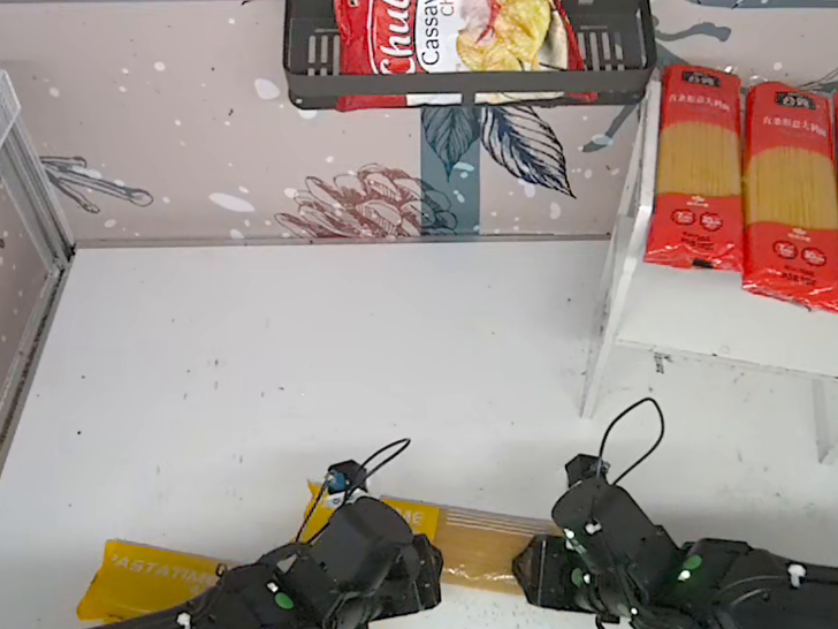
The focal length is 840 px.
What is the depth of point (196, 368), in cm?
110.0
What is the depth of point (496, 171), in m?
1.200
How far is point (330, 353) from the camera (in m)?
1.103
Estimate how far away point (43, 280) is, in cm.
125.7
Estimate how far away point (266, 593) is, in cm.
63.3
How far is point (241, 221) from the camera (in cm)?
125.6
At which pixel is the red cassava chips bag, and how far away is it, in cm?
(401, 4), 88.5 cm
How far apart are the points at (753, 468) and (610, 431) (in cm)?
41.6
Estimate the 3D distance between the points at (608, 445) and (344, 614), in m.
0.256
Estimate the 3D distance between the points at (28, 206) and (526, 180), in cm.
71.7
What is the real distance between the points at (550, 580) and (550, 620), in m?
0.127
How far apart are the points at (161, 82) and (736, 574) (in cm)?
87.8
